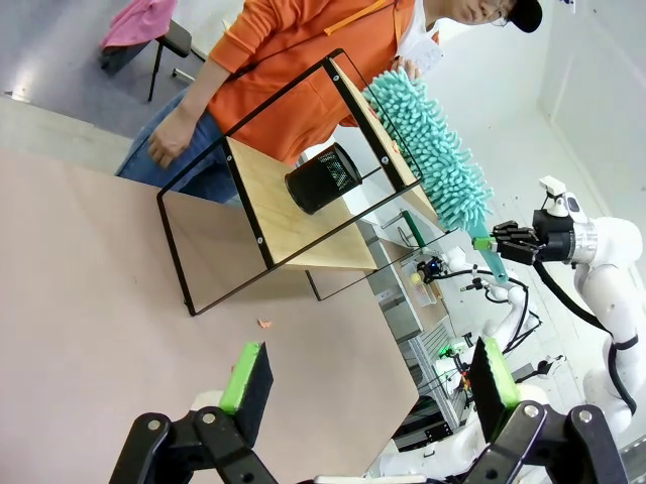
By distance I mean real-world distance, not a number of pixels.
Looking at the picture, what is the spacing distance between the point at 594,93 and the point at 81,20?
3.519 metres

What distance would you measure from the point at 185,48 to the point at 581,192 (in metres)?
3.032

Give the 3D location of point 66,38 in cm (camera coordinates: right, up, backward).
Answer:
(-125.9, 102.5, -126.3)

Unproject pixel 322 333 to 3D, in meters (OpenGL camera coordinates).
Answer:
(0.000, -0.199, -0.833)

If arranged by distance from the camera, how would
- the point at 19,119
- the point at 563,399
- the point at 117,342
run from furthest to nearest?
the point at 563,399
the point at 19,119
the point at 117,342

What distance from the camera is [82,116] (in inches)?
48.74

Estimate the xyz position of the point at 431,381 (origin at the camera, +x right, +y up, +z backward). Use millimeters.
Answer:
(569, -702, -1771)

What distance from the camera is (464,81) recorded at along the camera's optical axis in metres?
2.340

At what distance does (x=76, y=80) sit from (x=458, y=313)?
2854 millimetres

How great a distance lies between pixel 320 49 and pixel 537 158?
2805 mm

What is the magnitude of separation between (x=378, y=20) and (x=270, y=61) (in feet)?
0.752

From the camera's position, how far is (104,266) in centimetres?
39.9

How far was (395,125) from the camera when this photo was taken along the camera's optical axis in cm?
54.1

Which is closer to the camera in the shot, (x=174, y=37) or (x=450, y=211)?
(x=450, y=211)

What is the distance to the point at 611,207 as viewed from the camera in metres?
2.367

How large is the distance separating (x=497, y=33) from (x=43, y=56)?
2.699 m

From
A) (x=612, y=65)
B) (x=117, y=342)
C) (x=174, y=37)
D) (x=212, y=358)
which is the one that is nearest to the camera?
(x=117, y=342)

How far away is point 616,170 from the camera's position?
2.189 metres

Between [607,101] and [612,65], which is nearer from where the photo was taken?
[612,65]

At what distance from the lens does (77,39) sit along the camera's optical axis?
4.393ft

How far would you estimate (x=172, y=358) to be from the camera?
428 millimetres

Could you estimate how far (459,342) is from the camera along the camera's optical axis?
2.442 metres

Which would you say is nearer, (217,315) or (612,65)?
(217,315)
